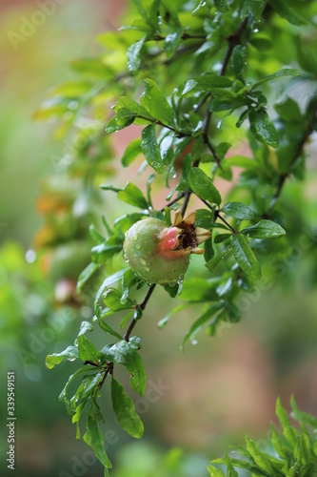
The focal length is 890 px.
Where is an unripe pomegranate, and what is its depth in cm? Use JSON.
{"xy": [163, 248], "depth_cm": 59.7}
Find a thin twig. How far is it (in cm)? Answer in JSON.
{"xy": [143, 308], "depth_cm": 62.9}
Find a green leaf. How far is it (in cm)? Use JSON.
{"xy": [126, 411], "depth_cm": 62.0}
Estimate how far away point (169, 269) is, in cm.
60.0
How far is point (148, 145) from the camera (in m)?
0.628
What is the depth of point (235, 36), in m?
0.735
